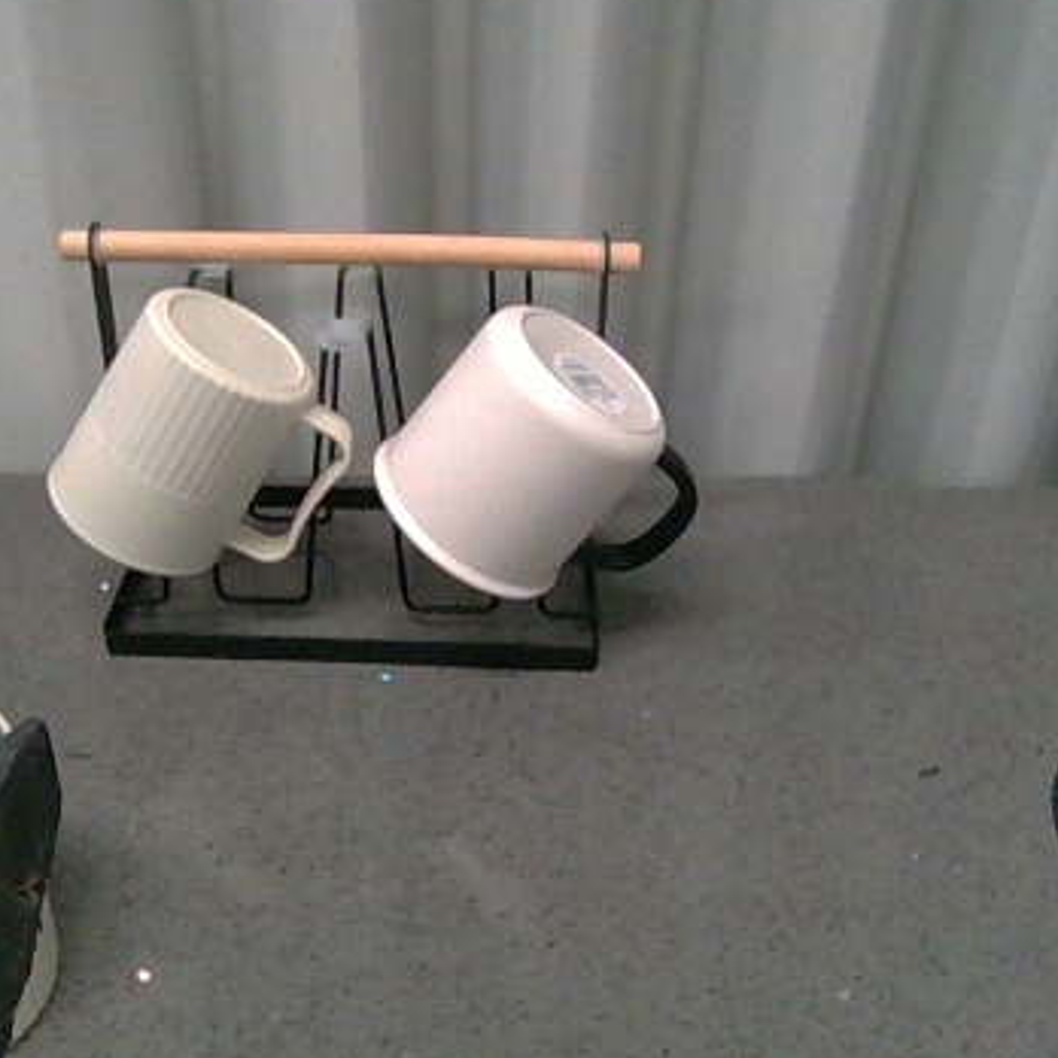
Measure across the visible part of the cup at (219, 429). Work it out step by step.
True size ≈ 11.5 cm
Endpoints: (137, 567), (278, 332)
Size in the image = √((278 - 137)² + (567 - 332)²) = 274 px
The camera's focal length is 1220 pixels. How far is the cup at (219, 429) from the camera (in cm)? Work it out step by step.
Distance from the camera = focal length × true size / size in the image = 1220 × 11.5 / 274 = 51.2 cm
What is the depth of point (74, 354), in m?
0.664
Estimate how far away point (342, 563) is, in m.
0.617
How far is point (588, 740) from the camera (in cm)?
50.9
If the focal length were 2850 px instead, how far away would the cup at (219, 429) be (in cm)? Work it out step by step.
Distance from the camera = focal length × true size / size in the image = 2850 × 11.5 / 274 = 119.6 cm
